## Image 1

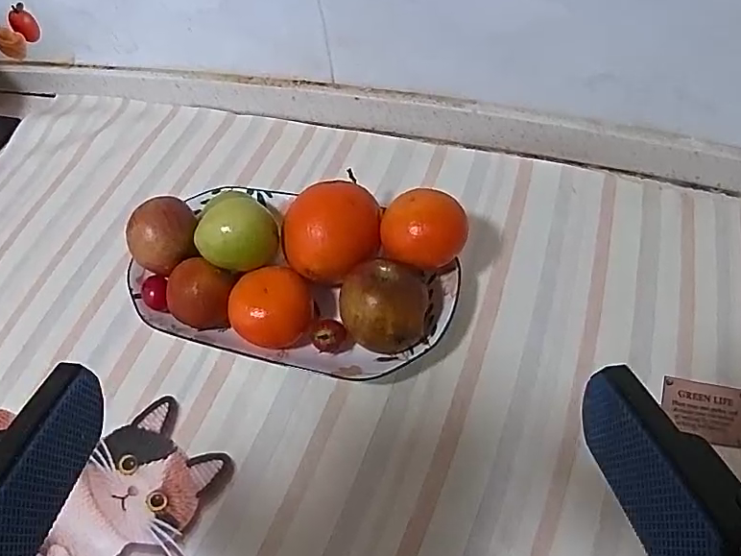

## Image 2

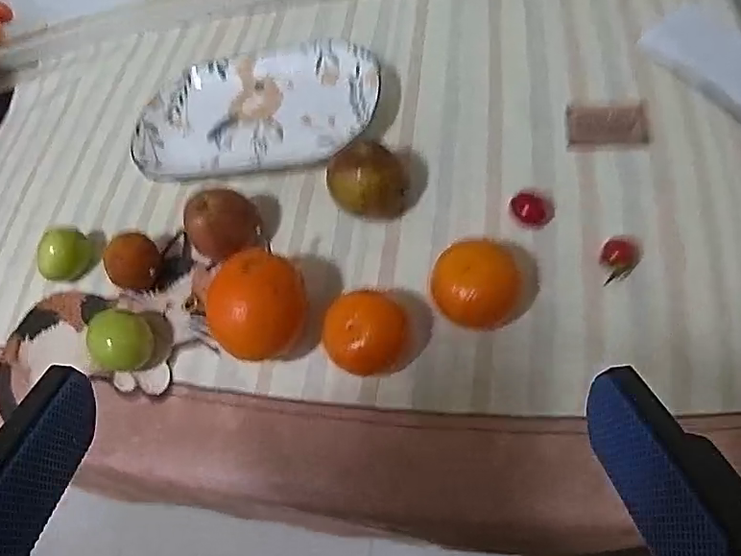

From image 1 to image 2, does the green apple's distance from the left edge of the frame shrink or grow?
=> Shrink.
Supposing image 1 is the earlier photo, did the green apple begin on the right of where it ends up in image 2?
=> Yes.
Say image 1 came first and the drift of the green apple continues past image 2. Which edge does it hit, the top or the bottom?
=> The bottom.
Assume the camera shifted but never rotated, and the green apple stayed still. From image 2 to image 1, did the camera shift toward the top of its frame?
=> No.
